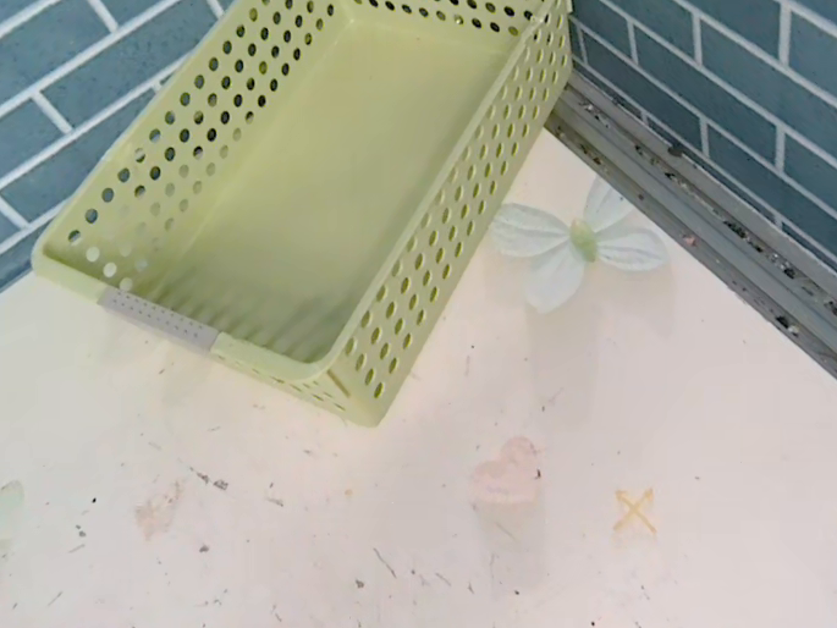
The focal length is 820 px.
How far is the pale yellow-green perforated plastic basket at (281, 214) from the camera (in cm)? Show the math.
Real size ≈ 22.4 cm
Opposite edges: (194, 53), (492, 216)
Apparent size = sqrt((492 - 194)^2 + (216 - 53)^2) = 340 px
Distance from the camera = focal length * real size / apparent size = 820 * 22.4 / 340 = 54.0 cm
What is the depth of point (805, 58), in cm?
40.2
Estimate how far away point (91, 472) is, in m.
0.480
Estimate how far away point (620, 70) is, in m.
0.578
